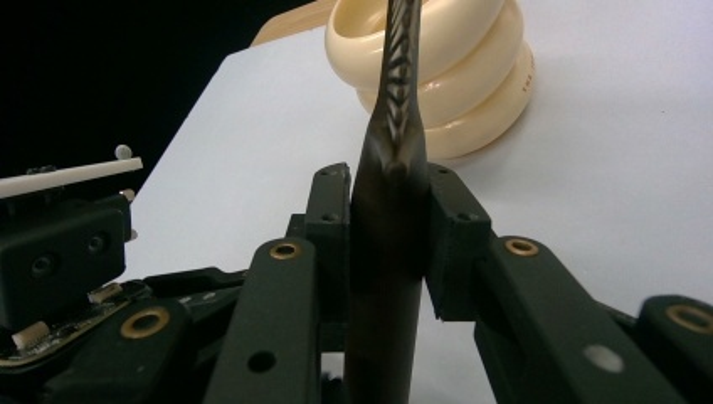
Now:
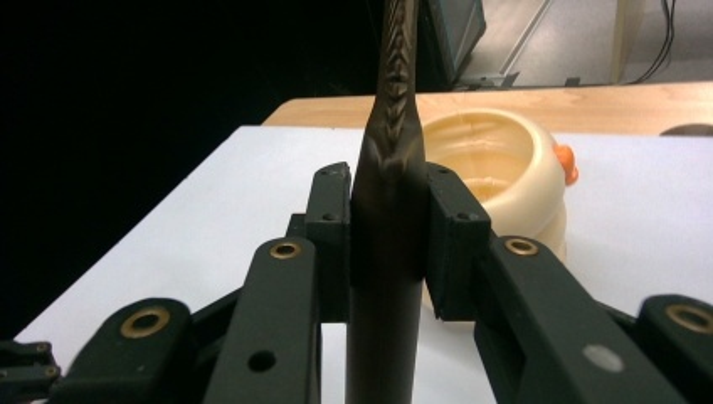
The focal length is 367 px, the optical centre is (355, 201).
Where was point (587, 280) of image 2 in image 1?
[564, 91]
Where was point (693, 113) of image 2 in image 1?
out of view
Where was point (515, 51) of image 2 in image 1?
out of view
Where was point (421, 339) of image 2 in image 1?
hidden
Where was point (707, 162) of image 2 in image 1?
out of view
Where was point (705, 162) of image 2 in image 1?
out of view
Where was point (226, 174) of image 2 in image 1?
[222, 101]
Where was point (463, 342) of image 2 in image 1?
hidden
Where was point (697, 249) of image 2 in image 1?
[676, 29]
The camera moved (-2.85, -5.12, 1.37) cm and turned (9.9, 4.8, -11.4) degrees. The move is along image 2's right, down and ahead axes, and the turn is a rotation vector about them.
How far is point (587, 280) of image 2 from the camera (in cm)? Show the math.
Same point in image 1: (564, 91)
Lens distortion: small
Without the rotation = (564, 91) rotated by (-9.9, -4.8, 11.4) degrees = (531, 197)
Parallax in y = 197 - 280 = -83 px
Pixels from centre = 197 - 201 = -4 px
Depth = (focal length · move down - pixels from centre · move ahead) / parallax = (367 · (-5.12) - (-4) · 1.37) / (-83) = (-1879.04 - (-5.48)) / (-83) = -1873.56 / (-83) = 22.6 cm
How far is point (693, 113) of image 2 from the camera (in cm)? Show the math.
Same point in image 1: out of view, so can't triangulate
Depth ≈ 30.6 cm
